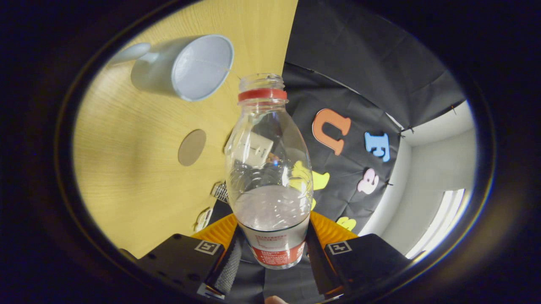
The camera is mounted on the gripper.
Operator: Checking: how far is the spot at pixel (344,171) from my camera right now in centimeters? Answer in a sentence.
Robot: Along the camera's viewing axis, the spot at pixel (344,171) is 95.0 cm out.
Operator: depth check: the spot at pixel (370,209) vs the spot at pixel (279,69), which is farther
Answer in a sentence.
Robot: Of the spot at pixel (370,209) and the spot at pixel (279,69), the one with the larger depth is the spot at pixel (370,209).
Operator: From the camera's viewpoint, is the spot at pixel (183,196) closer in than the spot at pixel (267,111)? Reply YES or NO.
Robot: NO
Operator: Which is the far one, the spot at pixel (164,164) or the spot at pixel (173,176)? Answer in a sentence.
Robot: In terms of distance to the camera, between the spot at pixel (164,164) and the spot at pixel (173,176) the larger belongs to the spot at pixel (173,176).
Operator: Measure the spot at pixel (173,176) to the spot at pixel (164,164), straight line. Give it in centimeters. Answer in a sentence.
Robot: The Euclidean distance from the spot at pixel (173,176) to the spot at pixel (164,164) measures 6.2 cm.
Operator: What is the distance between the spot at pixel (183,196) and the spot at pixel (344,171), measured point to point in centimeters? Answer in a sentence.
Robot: The 3D distance between the spot at pixel (183,196) and the spot at pixel (344,171) comes to 101.1 cm.
